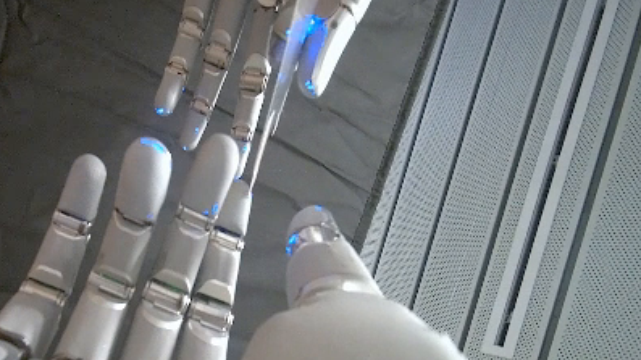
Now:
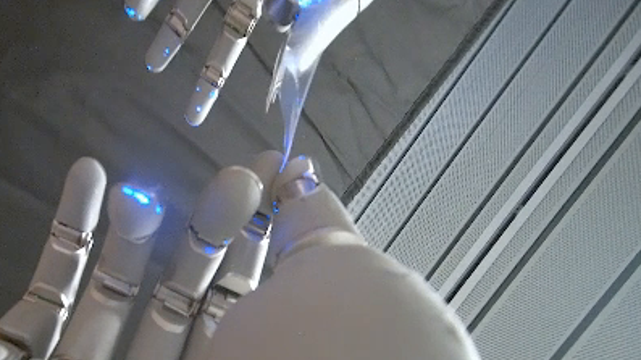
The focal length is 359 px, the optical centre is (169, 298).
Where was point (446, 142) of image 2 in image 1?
[447, 128]
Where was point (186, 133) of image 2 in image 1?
hidden
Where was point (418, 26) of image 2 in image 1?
[377, 44]
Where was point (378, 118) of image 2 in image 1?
[371, 130]
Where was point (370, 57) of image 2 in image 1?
[342, 84]
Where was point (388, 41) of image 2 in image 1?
[354, 66]
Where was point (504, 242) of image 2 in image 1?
[554, 195]
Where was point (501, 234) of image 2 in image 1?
[547, 189]
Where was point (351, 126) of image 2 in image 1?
[347, 146]
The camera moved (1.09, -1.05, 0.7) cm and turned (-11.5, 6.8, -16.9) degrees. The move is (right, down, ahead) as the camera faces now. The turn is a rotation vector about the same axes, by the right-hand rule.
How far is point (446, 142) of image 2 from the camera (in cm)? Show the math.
Same point in image 1: (447, 128)
Lens distortion: small, but non-square pixels can throw off triangulation
Depth by eye ≈ 139.4 cm
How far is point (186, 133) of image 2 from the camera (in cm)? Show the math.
Same point in image 1: hidden, so can't triangulate
Depth by eye ≈ 59.2 cm
